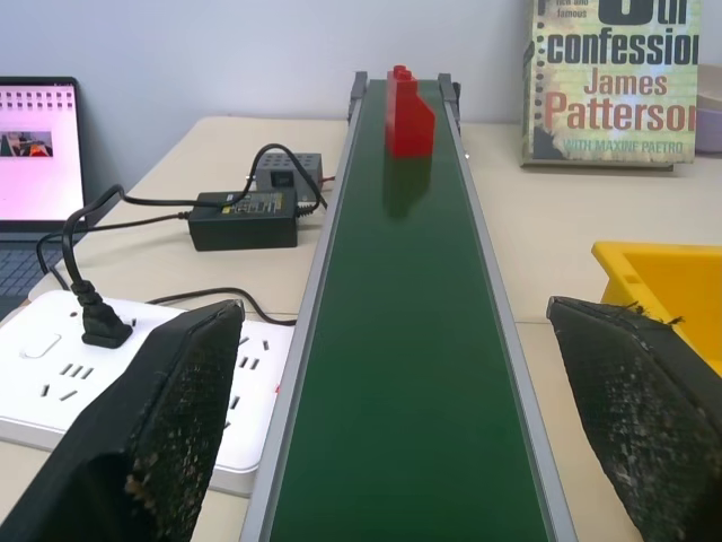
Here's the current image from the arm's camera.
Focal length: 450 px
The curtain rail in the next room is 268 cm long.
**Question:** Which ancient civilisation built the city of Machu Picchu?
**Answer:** Machu Picchu was built by the Inca.

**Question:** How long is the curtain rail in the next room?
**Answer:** 268 cm

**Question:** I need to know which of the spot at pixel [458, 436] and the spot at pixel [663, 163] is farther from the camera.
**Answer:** The spot at pixel [663, 163]

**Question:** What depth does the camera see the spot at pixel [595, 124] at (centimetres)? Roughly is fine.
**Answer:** ~48 centimeters

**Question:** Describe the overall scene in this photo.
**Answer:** A small conveyor belt runs away from the camera across a light-coloured tabletop, with a red toy brick near its far end. To the left are a laptop, a power adapter and a power strip, and to the right are a book and a yellow bin. Two dark gripper fingers reach in from the lower corners.

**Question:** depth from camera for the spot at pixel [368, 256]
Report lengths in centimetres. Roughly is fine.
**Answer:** ~25 centimeters

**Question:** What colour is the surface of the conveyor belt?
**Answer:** Dark green

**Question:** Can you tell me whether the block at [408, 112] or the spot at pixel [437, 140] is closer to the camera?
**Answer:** The block at [408, 112]

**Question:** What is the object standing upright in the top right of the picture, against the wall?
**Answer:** A book

